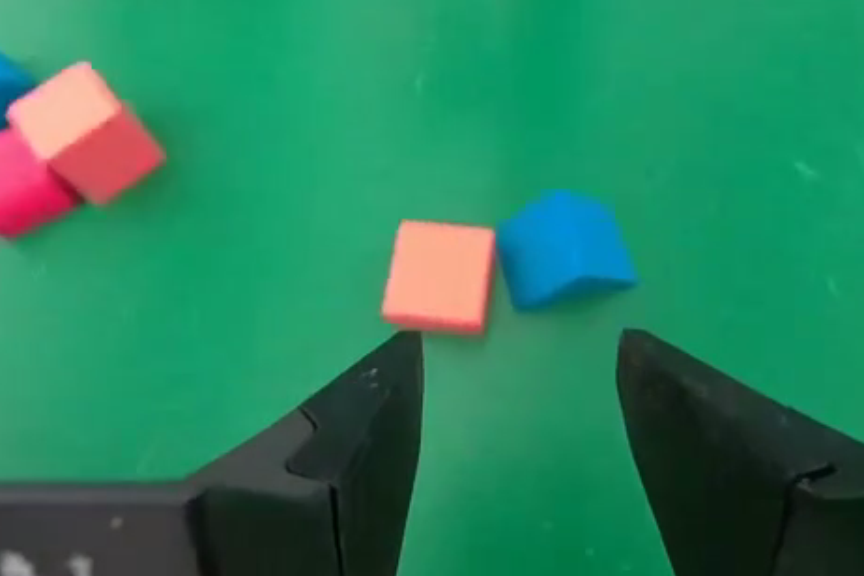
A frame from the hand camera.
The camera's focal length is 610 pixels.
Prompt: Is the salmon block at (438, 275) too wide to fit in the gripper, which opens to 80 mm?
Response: No.

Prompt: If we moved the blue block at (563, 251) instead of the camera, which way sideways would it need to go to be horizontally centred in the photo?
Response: Left.

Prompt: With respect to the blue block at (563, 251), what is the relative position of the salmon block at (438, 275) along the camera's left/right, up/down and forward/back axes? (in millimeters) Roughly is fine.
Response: Left by 37 mm; down by 7 mm; forward by 3 mm.

